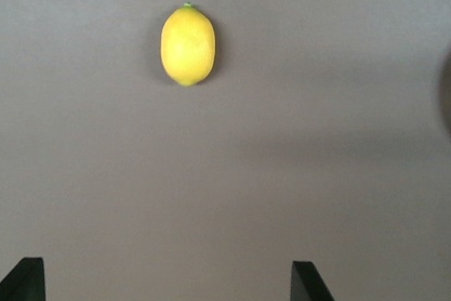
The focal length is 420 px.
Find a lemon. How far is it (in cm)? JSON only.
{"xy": [187, 39], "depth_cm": 46.1}
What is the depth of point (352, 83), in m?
0.52
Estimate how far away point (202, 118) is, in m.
0.53
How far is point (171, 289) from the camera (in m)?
0.58
